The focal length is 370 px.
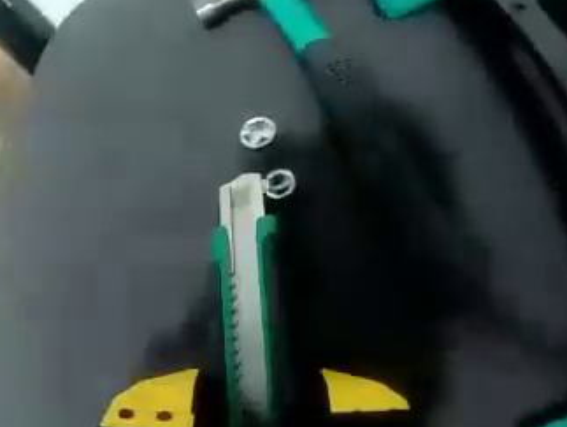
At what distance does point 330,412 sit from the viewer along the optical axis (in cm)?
8.6

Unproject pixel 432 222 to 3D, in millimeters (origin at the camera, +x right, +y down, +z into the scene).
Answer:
(56, 3, 130)

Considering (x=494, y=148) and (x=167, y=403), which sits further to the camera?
(x=494, y=148)

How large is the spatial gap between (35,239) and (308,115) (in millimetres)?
187

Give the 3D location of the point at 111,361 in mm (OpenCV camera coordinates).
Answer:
(-78, 69, 150)

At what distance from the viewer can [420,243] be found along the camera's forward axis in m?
0.13

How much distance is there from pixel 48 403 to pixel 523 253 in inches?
9.11

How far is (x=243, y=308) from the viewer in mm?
119

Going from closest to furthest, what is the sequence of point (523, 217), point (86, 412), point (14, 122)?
point (523, 217), point (86, 412), point (14, 122)

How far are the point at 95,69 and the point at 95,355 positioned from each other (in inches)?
9.02

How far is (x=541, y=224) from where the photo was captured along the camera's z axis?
0.12 metres

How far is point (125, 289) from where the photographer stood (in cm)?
16.3

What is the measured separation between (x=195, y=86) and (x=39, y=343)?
0.577ft

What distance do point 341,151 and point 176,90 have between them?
114 mm

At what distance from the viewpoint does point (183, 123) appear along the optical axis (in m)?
0.19

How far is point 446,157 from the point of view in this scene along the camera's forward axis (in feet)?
0.45

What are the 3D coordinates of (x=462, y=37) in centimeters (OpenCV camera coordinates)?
(9.3, -8.8, 15.8)

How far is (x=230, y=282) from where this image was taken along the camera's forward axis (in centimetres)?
12.2

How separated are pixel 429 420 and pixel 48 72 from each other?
41.7 centimetres

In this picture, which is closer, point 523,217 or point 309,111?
point 523,217

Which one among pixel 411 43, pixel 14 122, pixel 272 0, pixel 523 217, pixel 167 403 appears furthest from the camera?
pixel 14 122

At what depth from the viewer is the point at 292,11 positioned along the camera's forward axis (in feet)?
0.61

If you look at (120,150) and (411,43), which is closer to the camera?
(411,43)
